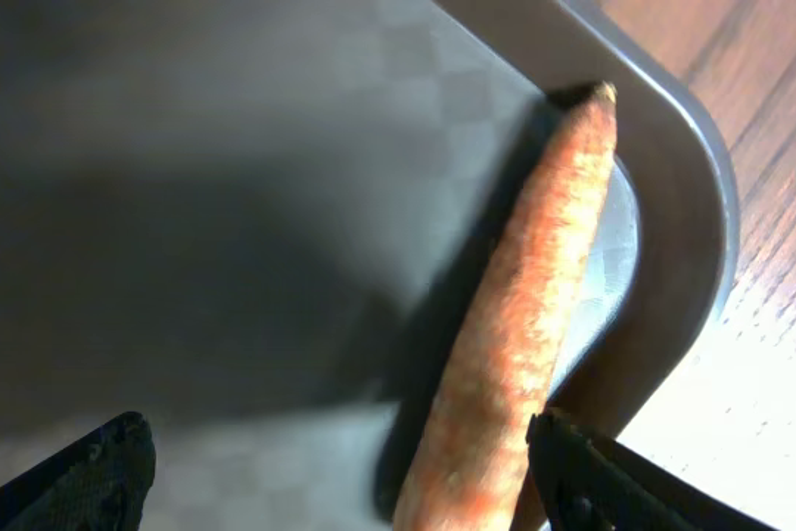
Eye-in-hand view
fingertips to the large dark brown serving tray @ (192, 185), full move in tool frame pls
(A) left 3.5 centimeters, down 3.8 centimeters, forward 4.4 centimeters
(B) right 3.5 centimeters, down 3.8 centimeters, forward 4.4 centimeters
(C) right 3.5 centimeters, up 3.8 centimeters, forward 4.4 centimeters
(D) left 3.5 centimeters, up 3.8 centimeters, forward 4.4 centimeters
(D) left 3.5 centimeters, up 3.8 centimeters, forward 4.4 centimeters
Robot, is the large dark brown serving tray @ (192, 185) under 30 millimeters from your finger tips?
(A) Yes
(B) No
(B) No
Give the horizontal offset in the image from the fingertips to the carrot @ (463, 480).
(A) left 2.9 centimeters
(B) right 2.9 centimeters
(B) right 2.9 centimeters
